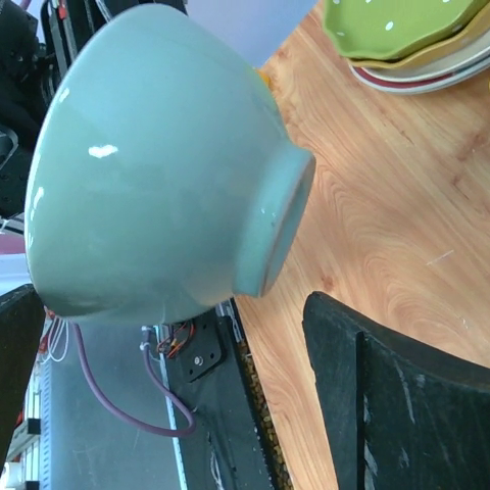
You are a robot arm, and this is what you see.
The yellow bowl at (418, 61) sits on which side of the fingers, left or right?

In this image, the yellow bowl at (418, 61) sits on the gripper's right.

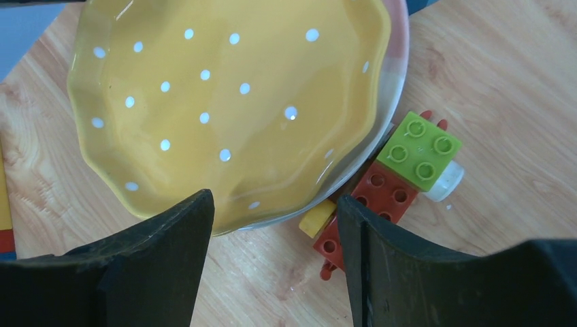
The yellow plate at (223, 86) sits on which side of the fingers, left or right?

In this image, the yellow plate at (223, 86) sits on the gripper's left.

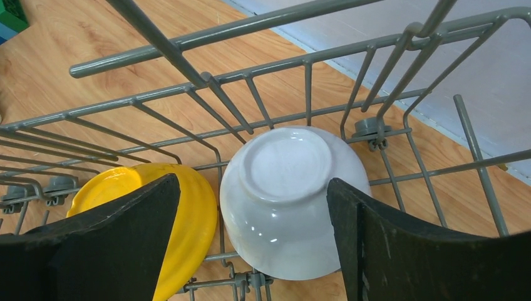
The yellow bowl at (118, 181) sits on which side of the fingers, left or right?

In this image, the yellow bowl at (118, 181) sits on the gripper's left.

